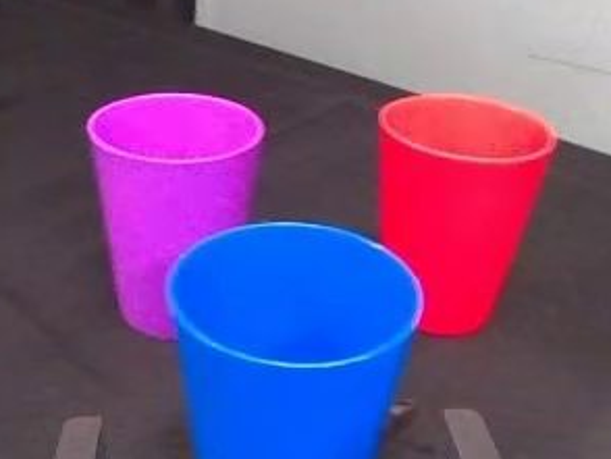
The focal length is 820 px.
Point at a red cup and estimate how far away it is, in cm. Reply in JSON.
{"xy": [464, 160], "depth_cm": 28.0}
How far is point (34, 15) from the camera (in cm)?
71.0
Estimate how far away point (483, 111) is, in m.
0.331
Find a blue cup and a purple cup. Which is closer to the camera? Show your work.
Blue cup: pixel (298, 316), depth ≈ 24.7 cm
Purple cup: pixel (140, 160), depth ≈ 27.3 cm
Compare the depths: 24.7 < 27.3
Closer: blue cup
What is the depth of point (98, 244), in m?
0.379
